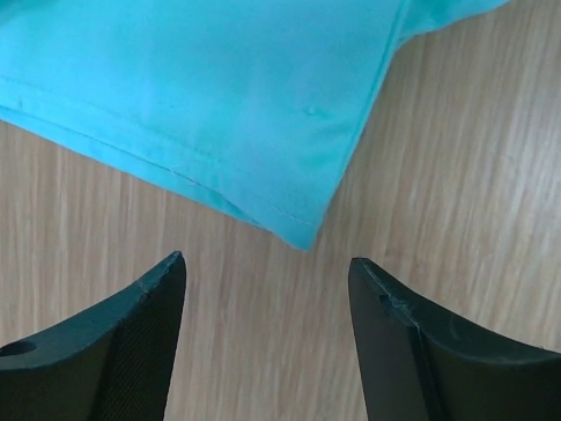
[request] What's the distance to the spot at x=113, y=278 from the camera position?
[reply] Roughly 9.6 in.
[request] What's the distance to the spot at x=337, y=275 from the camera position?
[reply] Roughly 7.8 in.
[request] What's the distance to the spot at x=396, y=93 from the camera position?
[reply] Roughly 6.9 in.
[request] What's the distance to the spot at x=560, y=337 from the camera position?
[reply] Roughly 6.7 in.
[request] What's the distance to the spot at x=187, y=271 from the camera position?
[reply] Roughly 8.9 in.
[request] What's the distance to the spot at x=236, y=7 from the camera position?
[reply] Roughly 7.6 in.
